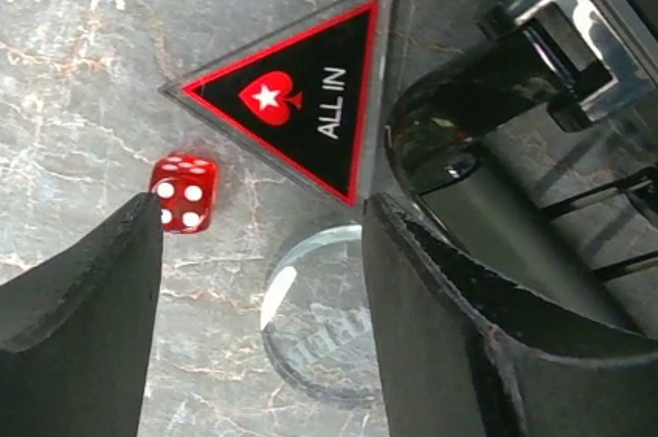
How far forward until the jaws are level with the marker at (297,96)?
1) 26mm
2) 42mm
2
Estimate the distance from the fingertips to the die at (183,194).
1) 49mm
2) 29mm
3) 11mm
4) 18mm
1
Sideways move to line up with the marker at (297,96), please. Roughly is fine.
Right 9mm
